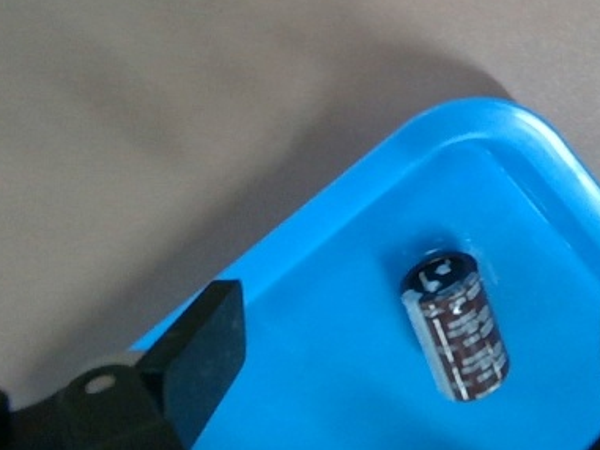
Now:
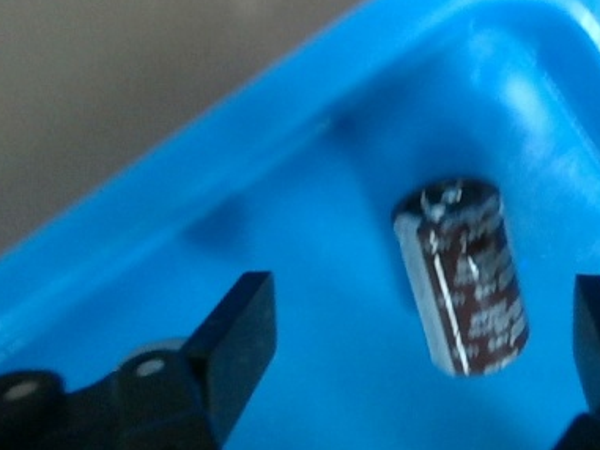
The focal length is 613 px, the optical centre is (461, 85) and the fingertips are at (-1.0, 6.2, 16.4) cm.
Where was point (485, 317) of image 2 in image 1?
[473, 359]
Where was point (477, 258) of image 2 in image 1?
[465, 317]
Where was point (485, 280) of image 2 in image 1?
[471, 332]
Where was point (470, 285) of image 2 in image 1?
[459, 337]
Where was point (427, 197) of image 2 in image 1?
[424, 274]
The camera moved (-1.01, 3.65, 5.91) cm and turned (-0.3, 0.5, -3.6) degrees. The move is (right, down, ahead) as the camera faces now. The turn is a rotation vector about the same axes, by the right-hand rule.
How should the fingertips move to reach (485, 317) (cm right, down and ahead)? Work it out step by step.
In image 1: (473, 359)
Lens distortion: small
Corrected for the turn = (473, 359) rotated by (0.3, -0.5, 3.6) degrees = (451, 355)
Disparity in y = 355 − 317 = 38 px
Pixels from centre = 355 − 85 = 270 px
Depth = (focal length × move down − pixels from centre × move ahead) / disparity = (613 × 3.65 − 270 × 5.91) / 38 = (2237.45 − 1595.7) / 38 = 641.75 / 38 = 16.9 cm
Right of the camera = (x − centre x) × depth / focal length = (485 − 461) × 16.9 / 613 = 0.7 cm
Down from the camera = (y − centre y) × depth / focal length = (317 − 85) × 16.9 / 613 = 6.4 cm
From the fingertips = (right, down, depth) − fingertips = (0.7, 6.4, 16.9) − (-1.0, 6.2, 16.4) = (1.7, 0.2, 0.5) cm
Is that point where the fingertips would close? yes
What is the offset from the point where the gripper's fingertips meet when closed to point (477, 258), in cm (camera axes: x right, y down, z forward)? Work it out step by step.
In image 1: (465, 317)
Lens distortion: small
Corrected for the turn = (465, 317) rotated by (0.3, -0.5, 3.6) degrees = (445, 313)
Disparity in y = 313 − 258 = 55 px
Pixels from centre = 313 − 85 = 228 px
Depth = (focal length × move down − pixels from centre × move ahead) / disparity = (613 × 3.65 − 228 × 5.91) / 55 = (2237.45 − 1347.48) / 55 = 889.97 / 55 = 16.2 cm
Right of the camera = (x − centre x) × depth / focal length = (477 − 461) × 16.2 / 613 = 0.4 cm
Down from the camera = (y − centre y) × depth / focal length = (258 − 85) × 16.2 / 613 = 4.6 cm
From the fingertips = (right, down, depth) − fingertips = (0.4, 4.6, 16.2) − (-1.0, 6.2, 16.4) = (1.4, -1.6, -0.2) cm
Is that point where the fingertips would close? maybe
